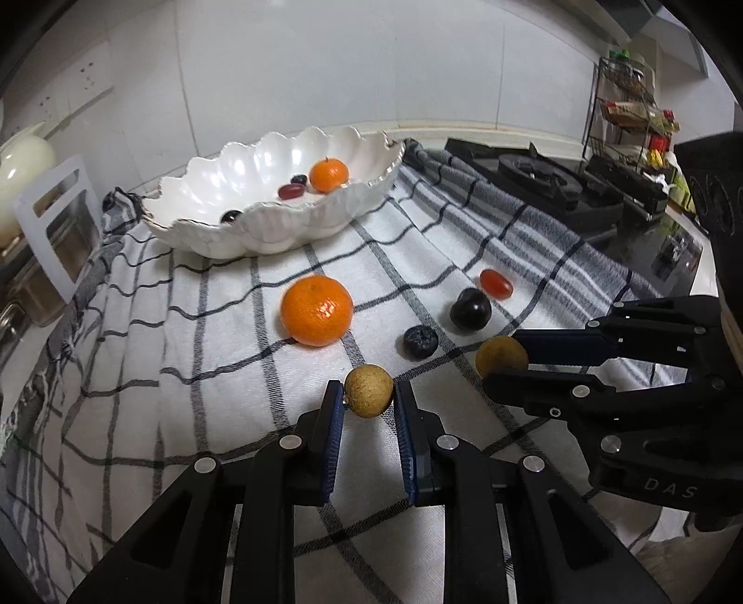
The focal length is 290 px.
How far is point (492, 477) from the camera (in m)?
0.065
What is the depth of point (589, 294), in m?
0.188
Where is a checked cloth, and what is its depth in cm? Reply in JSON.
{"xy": [209, 325], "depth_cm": 19.1}
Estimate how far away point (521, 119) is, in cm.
48.8
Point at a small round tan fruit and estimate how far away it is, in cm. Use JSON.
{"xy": [369, 391], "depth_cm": 11.2}
